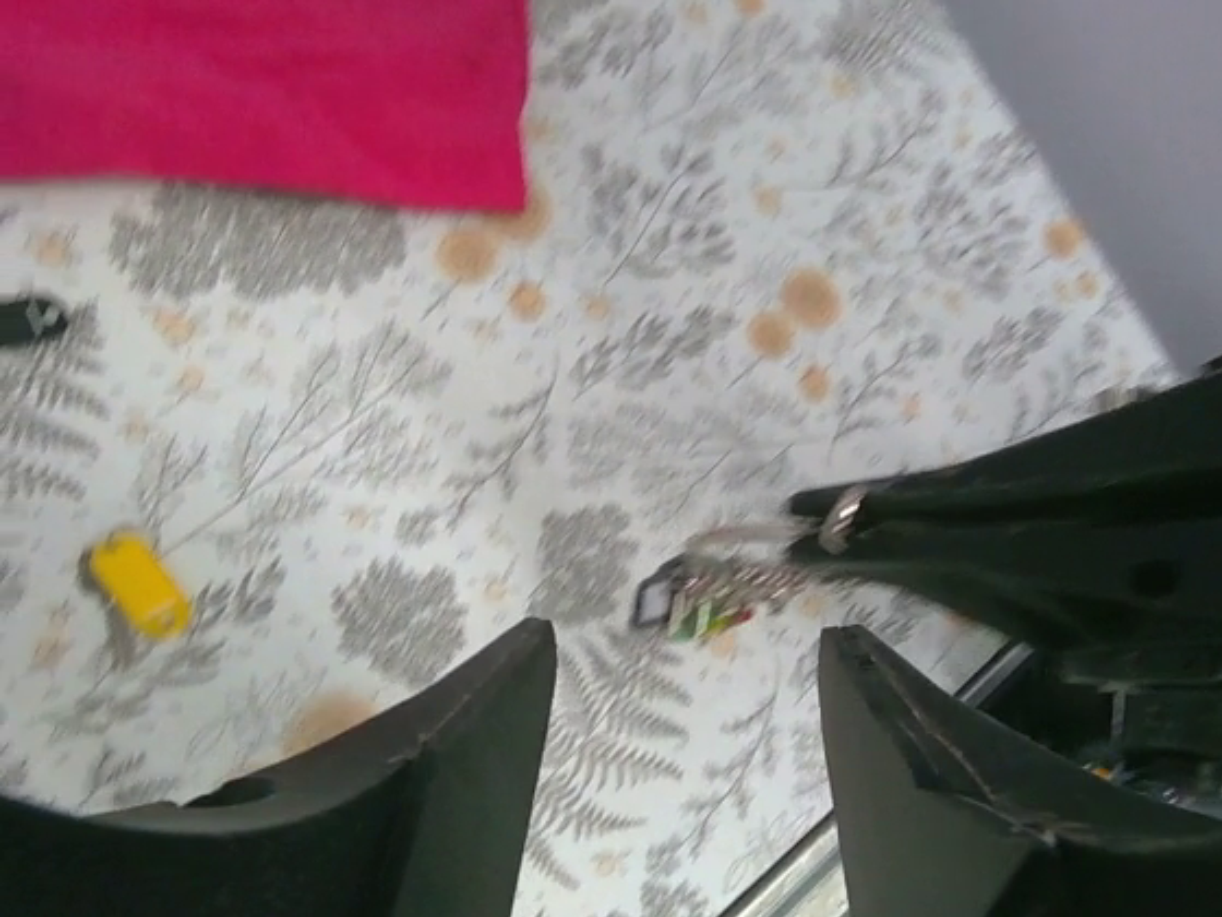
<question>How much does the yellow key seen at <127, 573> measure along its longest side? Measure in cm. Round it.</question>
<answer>about 5 centimetres</answer>
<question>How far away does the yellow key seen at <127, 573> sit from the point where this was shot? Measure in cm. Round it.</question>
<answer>about 36 centimetres</answer>
